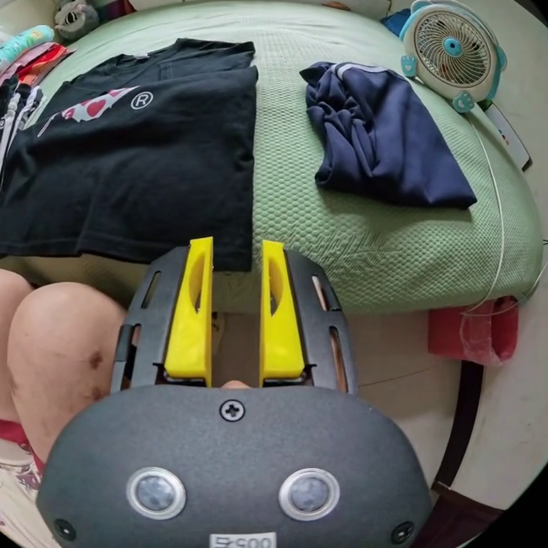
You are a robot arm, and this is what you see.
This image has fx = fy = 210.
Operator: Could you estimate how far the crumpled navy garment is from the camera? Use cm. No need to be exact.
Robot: 21
